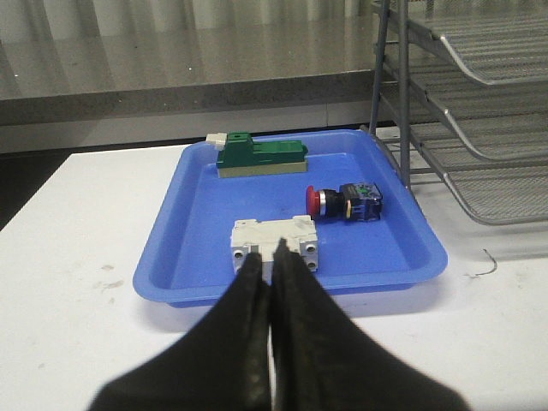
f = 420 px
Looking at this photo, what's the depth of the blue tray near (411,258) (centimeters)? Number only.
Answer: 37.4
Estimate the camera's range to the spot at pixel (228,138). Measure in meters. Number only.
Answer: 0.550
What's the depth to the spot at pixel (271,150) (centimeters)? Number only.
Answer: 55.2
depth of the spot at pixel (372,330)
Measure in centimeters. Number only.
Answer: 32.1
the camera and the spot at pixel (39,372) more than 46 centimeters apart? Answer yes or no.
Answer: no
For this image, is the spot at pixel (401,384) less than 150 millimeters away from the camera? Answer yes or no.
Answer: yes
